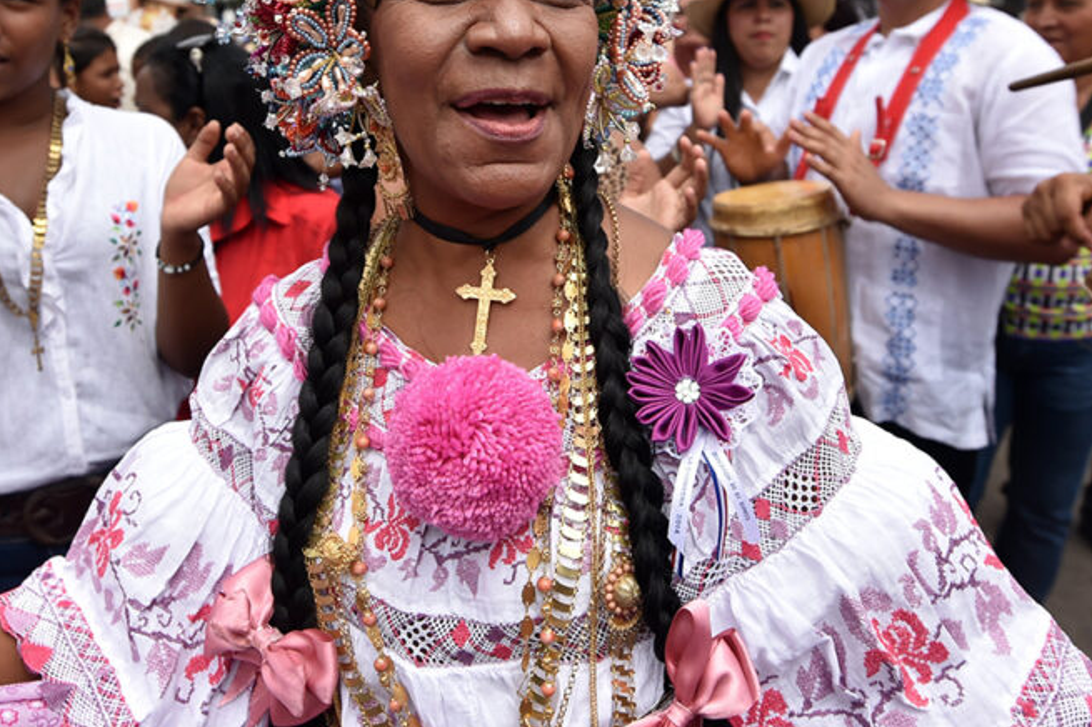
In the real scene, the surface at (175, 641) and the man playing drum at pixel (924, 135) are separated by 1.25 m, point to point.
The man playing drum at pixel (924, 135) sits 1.70 m from the camera.
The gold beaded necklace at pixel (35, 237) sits 1.33 m from the camera.
